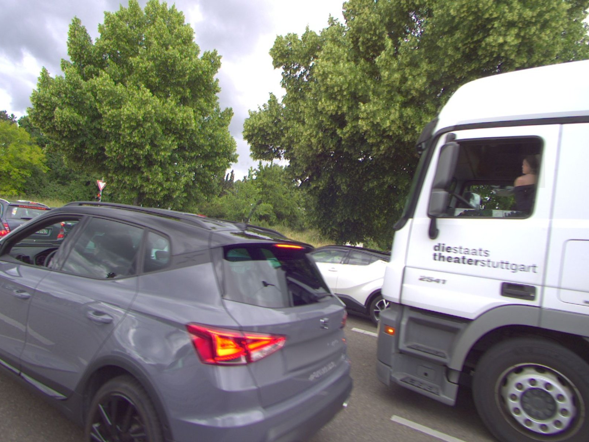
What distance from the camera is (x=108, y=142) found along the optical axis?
668 inches

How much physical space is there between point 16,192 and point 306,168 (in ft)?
215

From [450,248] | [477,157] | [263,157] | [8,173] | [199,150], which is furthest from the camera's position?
[8,173]

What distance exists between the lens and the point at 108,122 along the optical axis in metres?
15.5

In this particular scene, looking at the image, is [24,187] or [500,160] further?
[24,187]

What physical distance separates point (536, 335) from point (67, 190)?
72.0 meters

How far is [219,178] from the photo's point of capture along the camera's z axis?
72.5 feet

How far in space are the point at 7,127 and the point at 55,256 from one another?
7032 cm

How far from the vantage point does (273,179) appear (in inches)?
1813

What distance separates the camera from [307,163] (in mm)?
10552

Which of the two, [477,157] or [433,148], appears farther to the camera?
[477,157]

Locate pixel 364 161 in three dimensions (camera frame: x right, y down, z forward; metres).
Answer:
(1.91, -1.55, 10.09)

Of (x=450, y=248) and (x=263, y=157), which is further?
(x=263, y=157)

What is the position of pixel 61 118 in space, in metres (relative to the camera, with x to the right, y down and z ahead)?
(-9.59, -4.08, 14.61)

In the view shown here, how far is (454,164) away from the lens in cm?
325

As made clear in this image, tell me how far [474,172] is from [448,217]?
1.98m

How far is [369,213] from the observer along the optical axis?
41.8 ft

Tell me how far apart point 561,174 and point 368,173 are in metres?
8.59

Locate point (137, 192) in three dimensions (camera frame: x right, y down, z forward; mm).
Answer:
(-7490, -1320, 16978)

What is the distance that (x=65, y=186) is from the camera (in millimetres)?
63034

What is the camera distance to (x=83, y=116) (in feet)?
53.3

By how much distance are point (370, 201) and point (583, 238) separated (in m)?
10.9

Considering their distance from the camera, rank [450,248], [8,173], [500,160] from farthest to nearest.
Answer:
[8,173] → [500,160] → [450,248]
